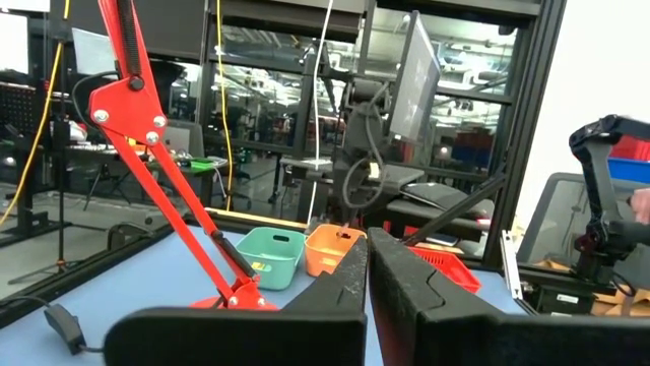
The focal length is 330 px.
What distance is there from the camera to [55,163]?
2.30 metres

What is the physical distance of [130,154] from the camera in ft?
0.86

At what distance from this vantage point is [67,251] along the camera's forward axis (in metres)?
2.25

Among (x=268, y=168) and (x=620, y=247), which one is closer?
(x=620, y=247)

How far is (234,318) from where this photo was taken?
0.115ft

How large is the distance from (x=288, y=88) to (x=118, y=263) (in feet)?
9.69

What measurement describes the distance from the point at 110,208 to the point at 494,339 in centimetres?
385.7

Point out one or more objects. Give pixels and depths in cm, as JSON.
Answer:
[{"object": "counter", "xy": [122, 285], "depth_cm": 48.1}]

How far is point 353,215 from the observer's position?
652 mm

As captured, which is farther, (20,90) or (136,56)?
(20,90)

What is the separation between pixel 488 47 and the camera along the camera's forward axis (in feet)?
10.09

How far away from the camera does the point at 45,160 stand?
2177 millimetres

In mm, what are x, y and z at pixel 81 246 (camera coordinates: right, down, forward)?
(-1787, 437, 2362)

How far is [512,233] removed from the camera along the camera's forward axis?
0.74 meters

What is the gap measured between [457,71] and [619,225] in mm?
2771

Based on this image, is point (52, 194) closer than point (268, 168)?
Yes

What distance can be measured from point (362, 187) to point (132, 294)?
0.41m

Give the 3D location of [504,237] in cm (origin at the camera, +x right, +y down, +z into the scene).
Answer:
(39.1, 11.3, 72.5)
